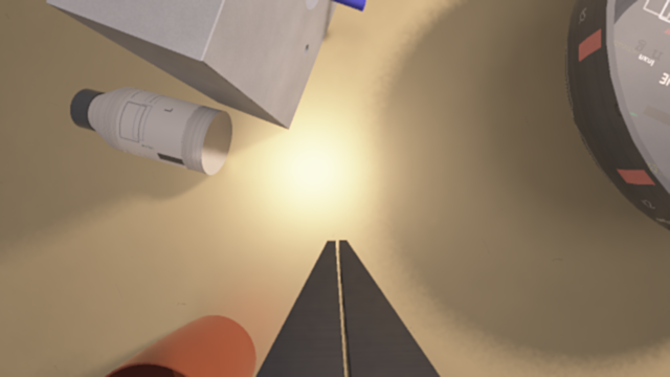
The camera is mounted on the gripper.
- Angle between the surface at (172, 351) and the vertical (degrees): 2°
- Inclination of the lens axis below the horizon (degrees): 86°
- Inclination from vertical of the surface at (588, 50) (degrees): 3°
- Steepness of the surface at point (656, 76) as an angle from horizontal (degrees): 0°
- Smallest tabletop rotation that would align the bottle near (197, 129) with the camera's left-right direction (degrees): 15°
